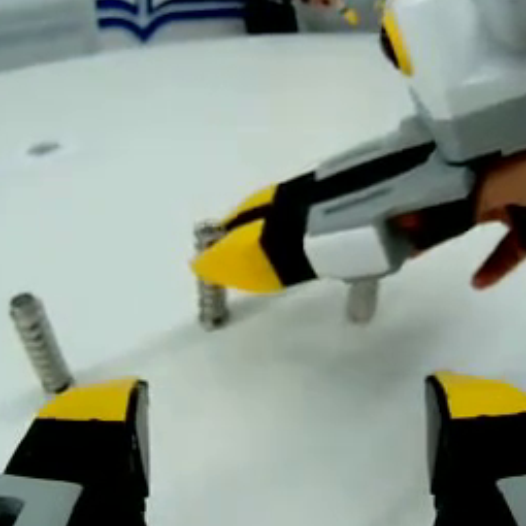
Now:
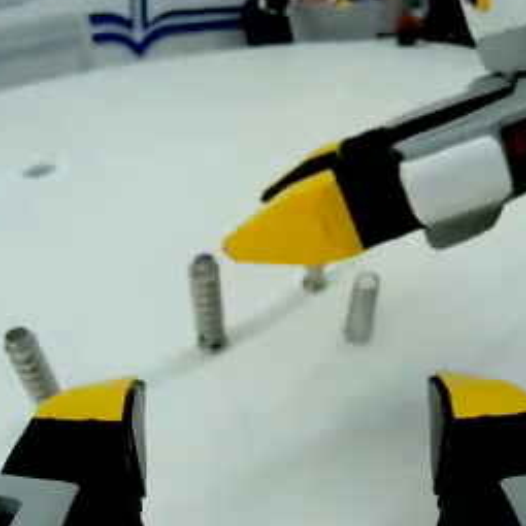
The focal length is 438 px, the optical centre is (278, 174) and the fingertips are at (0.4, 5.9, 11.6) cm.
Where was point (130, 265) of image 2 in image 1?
[133, 239]
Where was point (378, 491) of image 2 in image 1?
[376, 473]
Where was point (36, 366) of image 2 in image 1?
[40, 333]
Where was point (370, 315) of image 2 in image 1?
[372, 295]
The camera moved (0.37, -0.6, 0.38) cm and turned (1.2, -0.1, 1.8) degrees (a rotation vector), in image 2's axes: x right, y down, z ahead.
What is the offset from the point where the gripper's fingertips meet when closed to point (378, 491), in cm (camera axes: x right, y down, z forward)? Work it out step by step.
In image 1: (376, 473)
Lens distortion: too large to triangulate
Estimated depth ≈ 14.3 cm
Right of the camera ≈ 4.1 cm
Down from the camera ≈ 13.1 cm
Offset = (right, down, depth) - fingertips = (4.1, 13.1, 14.3) - (0.4, 5.9, 11.6) = (3.7, 7.2, 2.7) cm
Between the fingers? no
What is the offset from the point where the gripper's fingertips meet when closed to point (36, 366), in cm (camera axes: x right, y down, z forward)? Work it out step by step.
In image 1: (40, 333)
Lens distortion: too large to triangulate
Estimated depth ≈ 15.2 cm
Right of the camera ≈ -10.3 cm
Down from the camera ≈ 8.1 cm
Offset = (right, down, depth) - fingertips = (-10.3, 8.1, 15.2) - (0.4, 5.9, 11.6) = (-10.7, 2.2, 3.6) cm
Between the fingers? no
